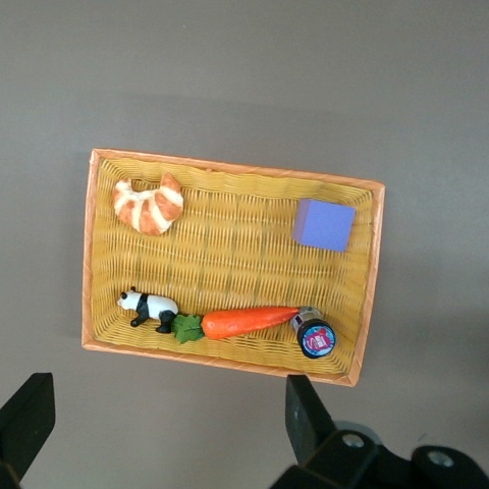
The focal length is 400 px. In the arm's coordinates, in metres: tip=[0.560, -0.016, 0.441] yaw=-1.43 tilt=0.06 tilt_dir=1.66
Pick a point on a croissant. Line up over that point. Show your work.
Croissant: at (149, 211)
Where the gripper would land: (207, 265)
Offset right in the picture ~ -0.077 m
Offset up in the picture ~ 0.083 m
Picture right, in the arm's axes = (cos(yaw), sin(yaw)) = (cos(-1.43), sin(-1.43)) = (0.140, -0.990)
Picture up, in the arm's axes = (-sin(yaw), cos(yaw)) = (0.990, 0.140)
Move = offset right * picture right + offset up * picture up = -0.077 * (0.140, -0.990) + 0.083 * (0.990, 0.140) = (0.071, 0.088) m
Goal = tip + move = (0.560, -0.016) + (0.071, 0.088) = (0.631, 0.072) m
Distance to move = sqrt(0.071**2 + 0.088**2) = 0.113 m
Already lined up (within 0.02 m)? 0.113 >= 0.02, so no
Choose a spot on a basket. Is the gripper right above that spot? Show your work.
Basket: at (228, 255)
Where the gripper would land: (207, 265)
Offset right in the picture ~ 0.033 m
Offset up in the picture ~ 0.014 m
Picture right, in the arm's axes = (cos(yaw), sin(yaw)) = (cos(-1.43), sin(-1.43)) = (0.140, -0.990)
Picture up, in the arm's axes = (-sin(yaw), cos(yaw)) = (0.990, 0.140)
Move = offset right * picture right + offset up * picture up = 0.033 * (0.140, -0.990) + 0.014 * (0.990, 0.140) = (0.018, -0.031) m
Goal = tip + move = (0.560, -0.016) + (0.018, -0.031) = (0.578, -0.047) m
Distance to move = sqrt(0.018**2 + (-0.031)**2) = 0.036 m
Lined up (within 0.02 m)? 0.036 >= 0.02, so no
